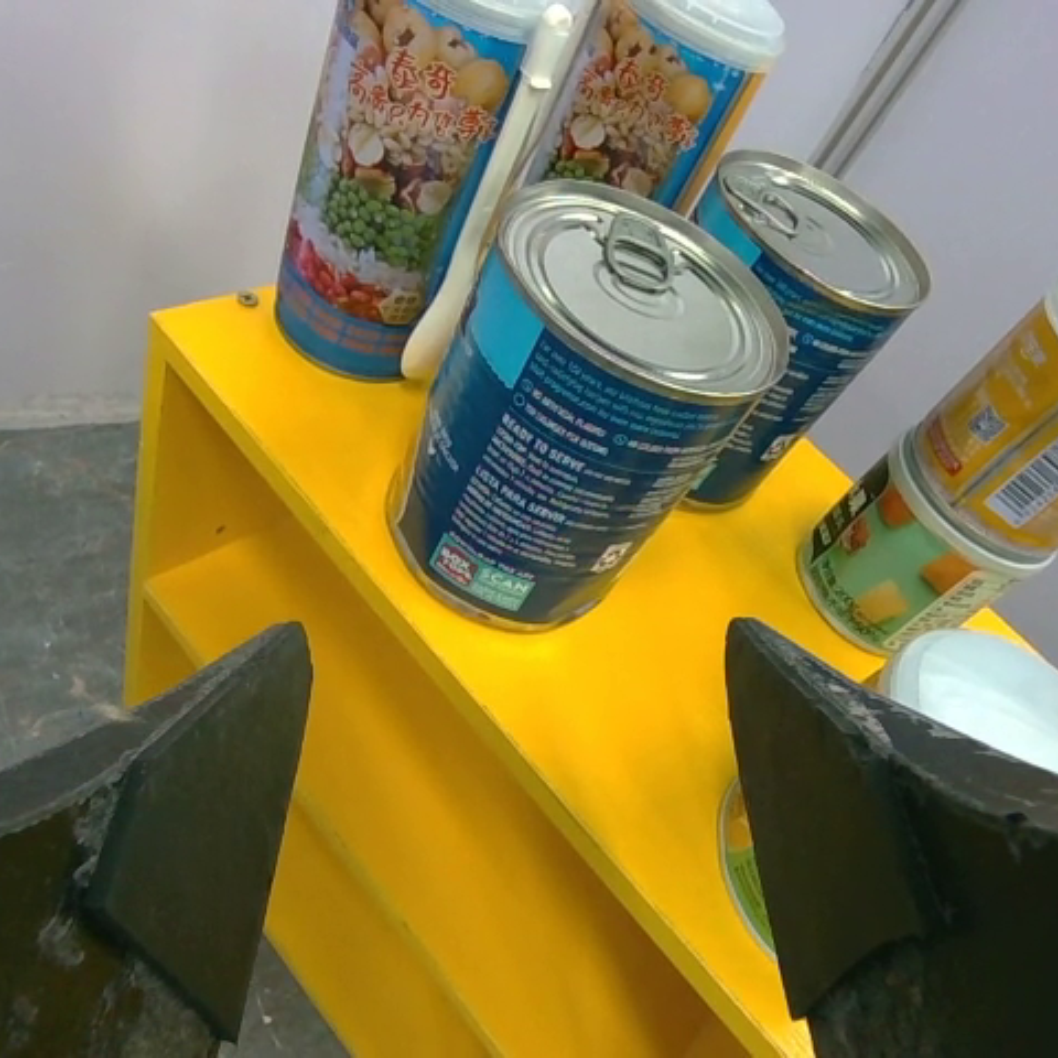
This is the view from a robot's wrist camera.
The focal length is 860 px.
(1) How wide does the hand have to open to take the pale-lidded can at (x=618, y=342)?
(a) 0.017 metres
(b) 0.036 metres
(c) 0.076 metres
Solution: c
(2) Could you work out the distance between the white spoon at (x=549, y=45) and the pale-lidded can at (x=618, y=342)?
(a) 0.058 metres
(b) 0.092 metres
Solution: b
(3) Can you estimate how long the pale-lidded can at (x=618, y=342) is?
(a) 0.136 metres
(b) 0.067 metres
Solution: a
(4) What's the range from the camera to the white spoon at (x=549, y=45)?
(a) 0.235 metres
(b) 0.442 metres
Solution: a
